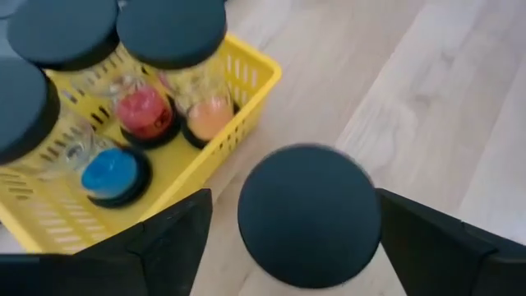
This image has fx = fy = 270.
Would the centre of the photo get closer to the yellow tray at pixel column 57, row 223 if the yellow tray at pixel column 57, row 223 were nudged slightly rightward? Format: JSON
Answer: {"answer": "yes"}
Scanning this photo from top to bottom, which of the black round cap at pixel column 309, row 208 or the top cap at pixel column 173, row 30 do you reach last? Format: JSON
Answer: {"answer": "the black round cap"}
Once the photo is flipped left to right, which side of the frame holds the yellow tray at pixel column 57, row 223, right or left? Format: JSON
Answer: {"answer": "right"}
